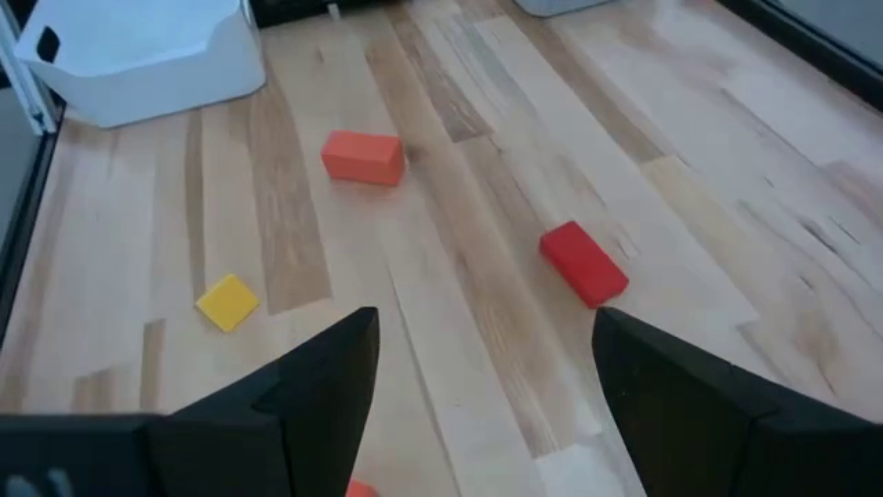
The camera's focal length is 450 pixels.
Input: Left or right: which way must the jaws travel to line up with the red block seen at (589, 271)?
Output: right
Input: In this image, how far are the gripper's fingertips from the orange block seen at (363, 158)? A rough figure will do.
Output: 28 cm
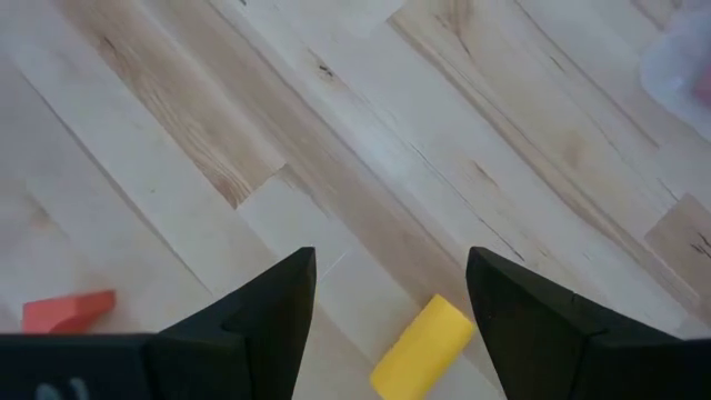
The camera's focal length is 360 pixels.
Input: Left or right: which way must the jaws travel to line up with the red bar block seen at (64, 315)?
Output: left
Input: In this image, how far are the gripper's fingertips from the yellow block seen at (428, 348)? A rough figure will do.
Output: 11 cm
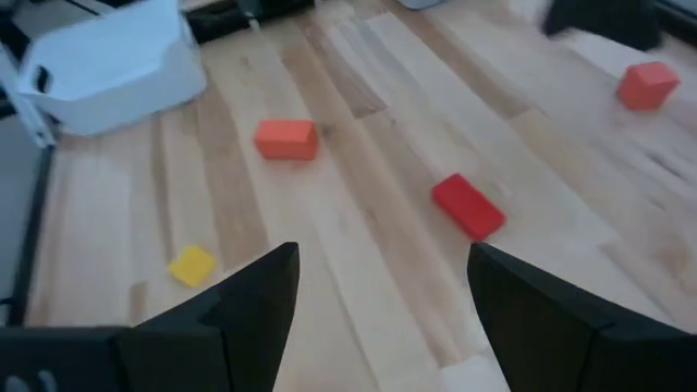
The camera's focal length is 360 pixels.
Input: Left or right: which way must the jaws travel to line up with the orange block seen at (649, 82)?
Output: right
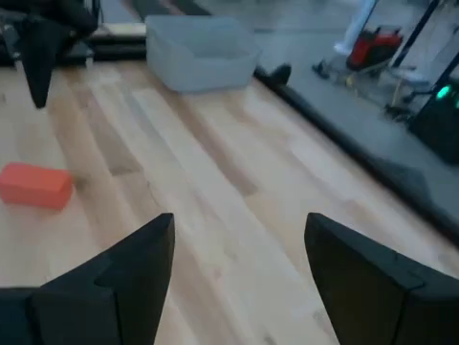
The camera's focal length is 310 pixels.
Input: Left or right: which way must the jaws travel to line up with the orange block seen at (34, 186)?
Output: left
